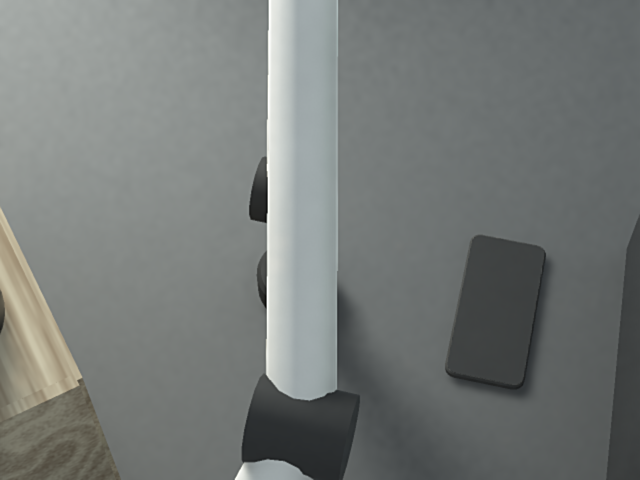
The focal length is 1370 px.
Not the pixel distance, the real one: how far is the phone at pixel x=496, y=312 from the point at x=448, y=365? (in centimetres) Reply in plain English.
Around 7 cm, point to point.
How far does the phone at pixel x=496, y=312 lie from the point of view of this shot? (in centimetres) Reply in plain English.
It's roughly 123 cm from the lens.
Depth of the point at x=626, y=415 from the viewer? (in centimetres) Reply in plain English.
Somewhere near 110 cm.
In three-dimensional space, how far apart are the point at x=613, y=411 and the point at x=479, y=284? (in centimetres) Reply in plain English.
approx 16 cm
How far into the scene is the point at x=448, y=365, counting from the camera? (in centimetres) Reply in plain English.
Close to 120 cm.
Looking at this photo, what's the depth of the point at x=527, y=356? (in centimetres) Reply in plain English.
I'd say 120 cm.
